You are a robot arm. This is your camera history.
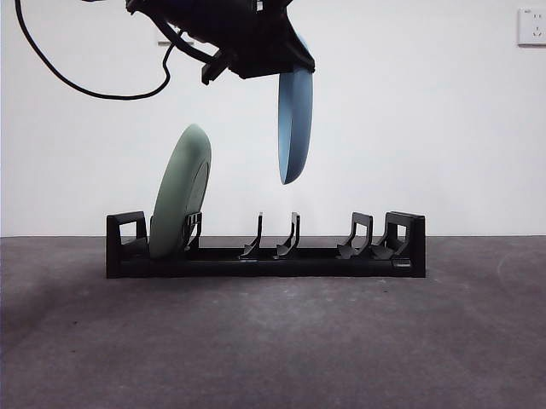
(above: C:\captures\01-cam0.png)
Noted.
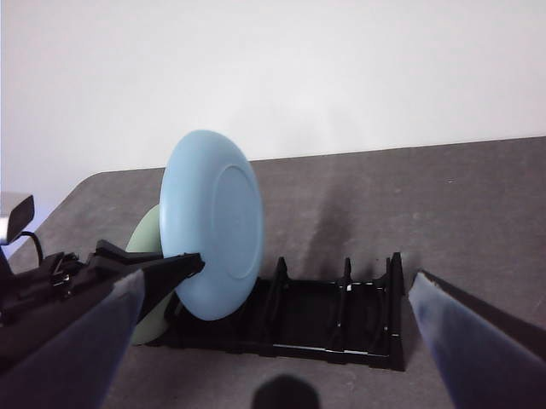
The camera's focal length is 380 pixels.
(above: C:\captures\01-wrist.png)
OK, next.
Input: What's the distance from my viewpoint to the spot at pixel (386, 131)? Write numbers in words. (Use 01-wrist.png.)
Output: seventy-eight centimetres
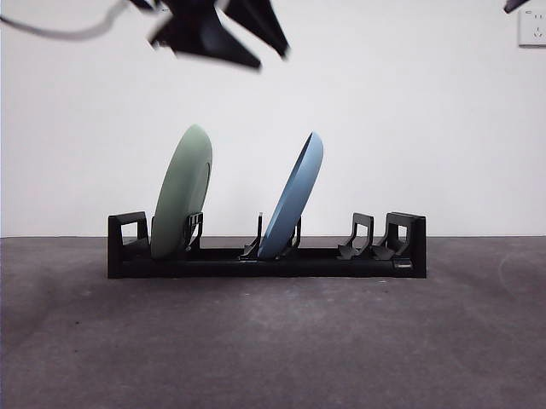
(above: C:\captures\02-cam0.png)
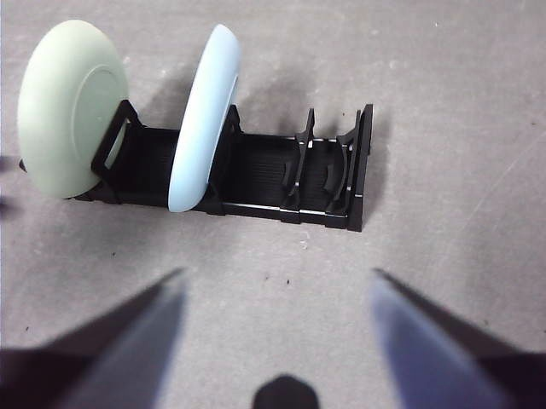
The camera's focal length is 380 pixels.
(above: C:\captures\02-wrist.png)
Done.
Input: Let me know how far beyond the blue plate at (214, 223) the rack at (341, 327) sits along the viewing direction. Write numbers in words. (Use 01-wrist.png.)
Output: eight centimetres
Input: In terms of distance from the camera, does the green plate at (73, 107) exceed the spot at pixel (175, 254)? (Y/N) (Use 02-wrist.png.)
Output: N
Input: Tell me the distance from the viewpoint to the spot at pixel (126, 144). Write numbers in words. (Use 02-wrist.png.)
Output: fifty-one centimetres
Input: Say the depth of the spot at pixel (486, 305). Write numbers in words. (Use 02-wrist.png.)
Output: thirty-eight centimetres
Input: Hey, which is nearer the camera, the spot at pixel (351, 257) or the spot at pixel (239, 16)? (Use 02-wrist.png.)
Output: the spot at pixel (351, 257)
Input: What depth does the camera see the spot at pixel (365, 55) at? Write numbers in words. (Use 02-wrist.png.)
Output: fifty-seven centimetres
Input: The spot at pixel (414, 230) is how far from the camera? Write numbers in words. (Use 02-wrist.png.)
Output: forty-three centimetres
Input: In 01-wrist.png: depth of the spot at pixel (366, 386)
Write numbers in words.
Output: forty-six centimetres
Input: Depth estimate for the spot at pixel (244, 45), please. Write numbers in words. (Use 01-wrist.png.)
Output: seventy-four centimetres
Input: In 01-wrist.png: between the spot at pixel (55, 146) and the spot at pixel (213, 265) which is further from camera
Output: the spot at pixel (55, 146)
